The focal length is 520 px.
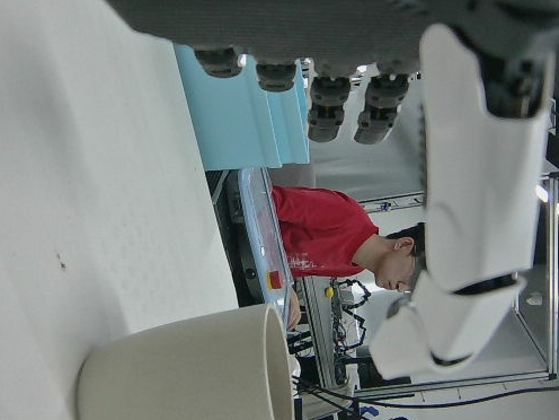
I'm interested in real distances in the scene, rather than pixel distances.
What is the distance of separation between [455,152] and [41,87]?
0.870 feet

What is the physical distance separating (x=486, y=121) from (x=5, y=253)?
0.228 meters

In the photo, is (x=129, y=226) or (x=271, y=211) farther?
(x=271, y=211)

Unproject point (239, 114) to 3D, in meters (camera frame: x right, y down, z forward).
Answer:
(-0.045, -0.107, 0.580)

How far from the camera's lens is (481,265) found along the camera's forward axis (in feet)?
0.280

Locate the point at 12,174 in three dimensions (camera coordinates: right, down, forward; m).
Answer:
(-0.129, -0.017, 0.250)

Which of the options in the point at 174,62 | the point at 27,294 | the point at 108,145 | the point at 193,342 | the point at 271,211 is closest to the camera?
the point at 27,294

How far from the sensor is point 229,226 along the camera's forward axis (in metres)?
0.760

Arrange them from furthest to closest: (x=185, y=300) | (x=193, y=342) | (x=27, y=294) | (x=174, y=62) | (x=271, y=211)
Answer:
(x=271, y=211) → (x=174, y=62) → (x=185, y=300) → (x=193, y=342) → (x=27, y=294)

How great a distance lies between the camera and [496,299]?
0.090m

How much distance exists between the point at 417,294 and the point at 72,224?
0.247 m

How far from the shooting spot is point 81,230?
30.7cm

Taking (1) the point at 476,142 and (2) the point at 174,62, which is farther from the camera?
(2) the point at 174,62

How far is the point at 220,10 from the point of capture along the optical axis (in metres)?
0.083

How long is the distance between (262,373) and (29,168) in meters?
0.155

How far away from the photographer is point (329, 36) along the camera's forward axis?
0.089 m

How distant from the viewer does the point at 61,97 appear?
0.303 meters

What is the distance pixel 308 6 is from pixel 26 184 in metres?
0.222

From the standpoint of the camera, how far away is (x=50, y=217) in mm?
277

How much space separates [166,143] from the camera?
475 millimetres

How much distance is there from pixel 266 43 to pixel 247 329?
0.670 ft

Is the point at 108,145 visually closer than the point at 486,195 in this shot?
No

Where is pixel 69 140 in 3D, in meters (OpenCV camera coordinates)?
(-0.124, -0.041, 0.305)
